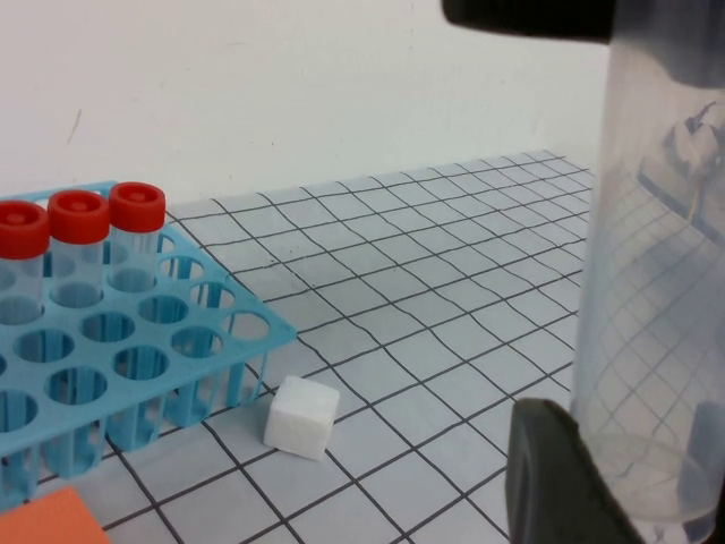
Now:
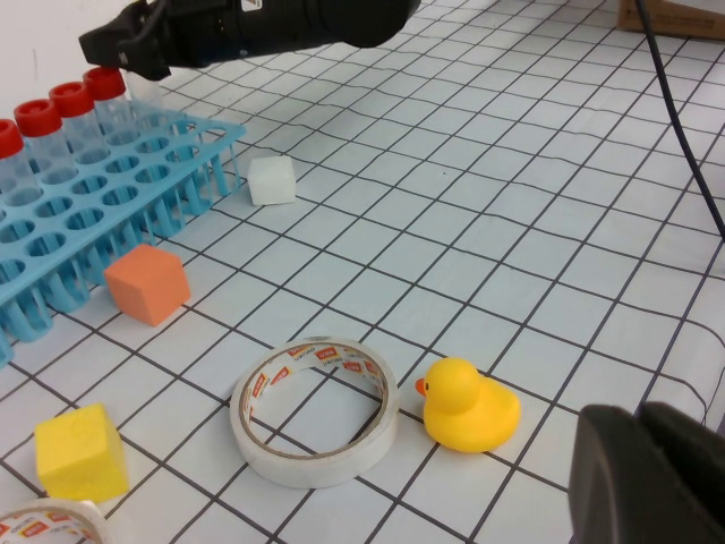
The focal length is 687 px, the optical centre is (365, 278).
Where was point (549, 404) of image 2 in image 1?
out of view
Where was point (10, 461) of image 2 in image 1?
out of view
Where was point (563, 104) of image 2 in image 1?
hidden
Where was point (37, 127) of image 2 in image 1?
[5, 246]
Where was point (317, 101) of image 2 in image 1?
[394, 300]
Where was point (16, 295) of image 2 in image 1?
out of view
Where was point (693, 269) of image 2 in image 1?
out of view
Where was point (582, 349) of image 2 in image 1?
out of view
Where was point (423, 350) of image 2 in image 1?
out of view
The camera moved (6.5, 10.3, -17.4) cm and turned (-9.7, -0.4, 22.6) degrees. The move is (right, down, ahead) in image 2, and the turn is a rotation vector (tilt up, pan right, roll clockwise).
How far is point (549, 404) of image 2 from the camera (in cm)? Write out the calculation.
In image 1: out of view, so can't triangulate
Depth ≈ 38.3 cm
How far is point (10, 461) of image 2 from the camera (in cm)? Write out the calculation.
In image 1: out of view, so can't triangulate
Depth ≈ 38.4 cm
